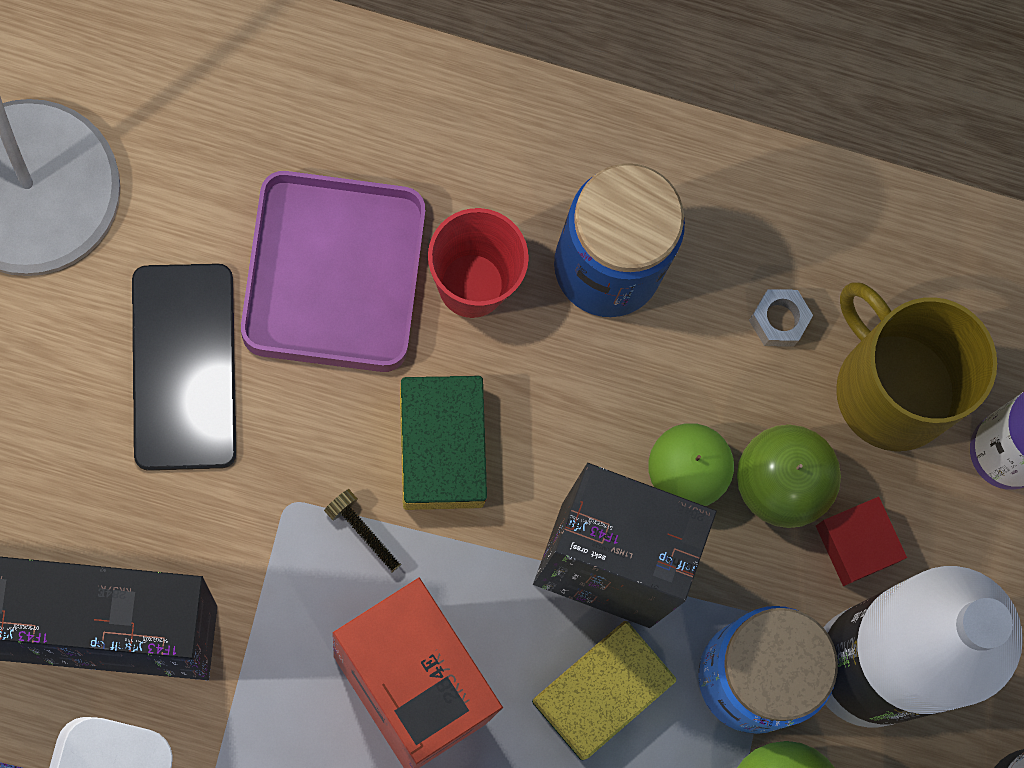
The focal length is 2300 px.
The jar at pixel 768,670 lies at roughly 5.1 ft from the camera.
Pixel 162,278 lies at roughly 5.5 ft from the camera.
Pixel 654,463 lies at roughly 5.4 ft from the camera.
